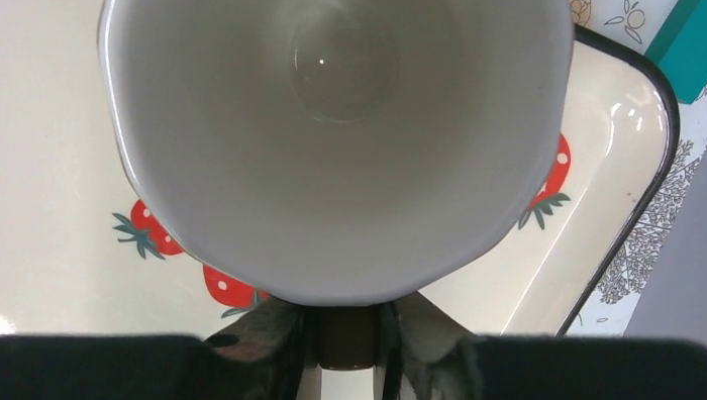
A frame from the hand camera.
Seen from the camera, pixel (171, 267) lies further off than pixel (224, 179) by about 11.9 centimetres.
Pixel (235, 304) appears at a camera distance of 21.9 centimetres.
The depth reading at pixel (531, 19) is 8.2 centimetres.
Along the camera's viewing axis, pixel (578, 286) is 21.7 centimetres out.
